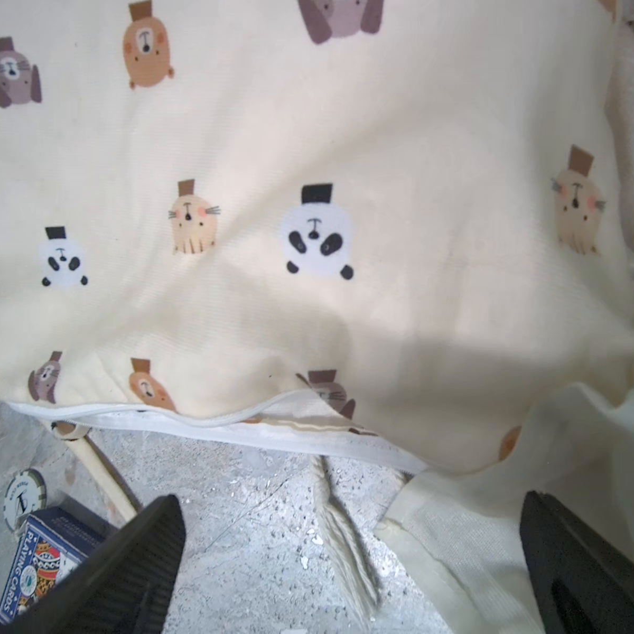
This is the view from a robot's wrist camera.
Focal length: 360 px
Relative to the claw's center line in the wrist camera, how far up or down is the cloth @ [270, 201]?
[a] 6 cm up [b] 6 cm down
[a]
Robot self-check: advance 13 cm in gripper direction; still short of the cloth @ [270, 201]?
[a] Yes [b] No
[b]
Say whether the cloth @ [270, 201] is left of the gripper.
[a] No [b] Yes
[b]
